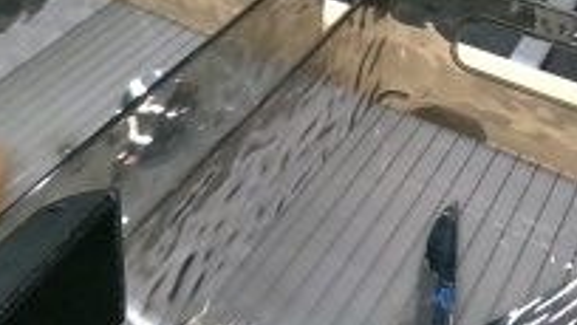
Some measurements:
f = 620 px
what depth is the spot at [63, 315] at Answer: 77 mm.
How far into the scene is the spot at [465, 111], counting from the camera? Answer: 310 mm.
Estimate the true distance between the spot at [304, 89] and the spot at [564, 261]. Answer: 133 mm.
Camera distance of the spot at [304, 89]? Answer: 250 mm.
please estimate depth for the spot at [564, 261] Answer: 259 mm.
